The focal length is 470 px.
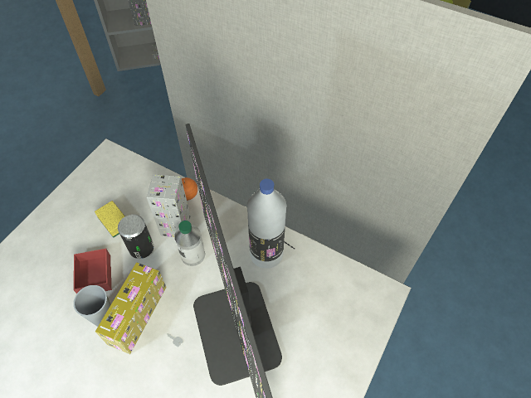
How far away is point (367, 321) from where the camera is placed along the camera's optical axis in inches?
44.84

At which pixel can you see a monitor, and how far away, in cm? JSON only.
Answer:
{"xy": [220, 315], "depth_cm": 113.7}

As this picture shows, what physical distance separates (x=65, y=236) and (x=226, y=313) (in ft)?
1.625

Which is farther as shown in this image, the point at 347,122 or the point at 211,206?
the point at 347,122

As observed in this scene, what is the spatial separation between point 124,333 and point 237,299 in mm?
450

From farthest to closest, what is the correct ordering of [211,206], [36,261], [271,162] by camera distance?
1. [271,162]
2. [36,261]
3. [211,206]

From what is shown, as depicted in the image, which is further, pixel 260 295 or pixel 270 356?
pixel 260 295

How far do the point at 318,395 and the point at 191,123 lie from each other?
1079mm

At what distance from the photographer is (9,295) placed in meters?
1.176

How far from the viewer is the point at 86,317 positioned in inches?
41.00

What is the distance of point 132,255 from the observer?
122.5 cm

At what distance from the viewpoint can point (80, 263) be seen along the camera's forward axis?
122.2 cm

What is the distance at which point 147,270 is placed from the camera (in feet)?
3.627

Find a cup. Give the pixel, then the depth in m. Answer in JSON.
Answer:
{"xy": [91, 303], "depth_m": 1.119}

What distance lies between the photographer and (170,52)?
59.07 inches

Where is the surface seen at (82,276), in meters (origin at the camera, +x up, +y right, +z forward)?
(-0.198, -0.467, 1.201)

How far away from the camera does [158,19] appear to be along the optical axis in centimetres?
141.1

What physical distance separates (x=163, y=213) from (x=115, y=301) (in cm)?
23.8

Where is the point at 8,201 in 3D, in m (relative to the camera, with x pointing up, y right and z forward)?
(-0.015, -1.300, 2.383)
